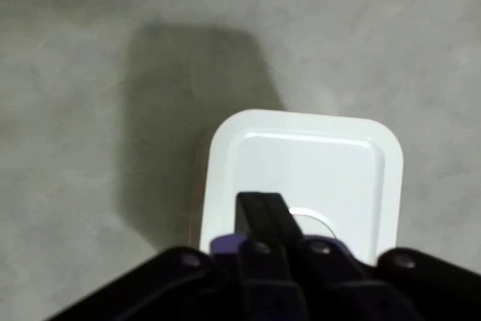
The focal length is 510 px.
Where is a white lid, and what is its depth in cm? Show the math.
Pixel: (321, 159)
Edge pixels: (206, 178), (399, 193)
Size in the image = sqrt((399 - 206)^2 + (193 - 178)^2) = 194 px
Physical size ≈ 10.4 cm
Depth = focal length * physical size / size in the image = 510 * 10.4 / 194 = 27.3 cm
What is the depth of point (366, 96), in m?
0.432
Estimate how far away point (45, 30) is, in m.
0.423
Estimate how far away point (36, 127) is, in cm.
43.2
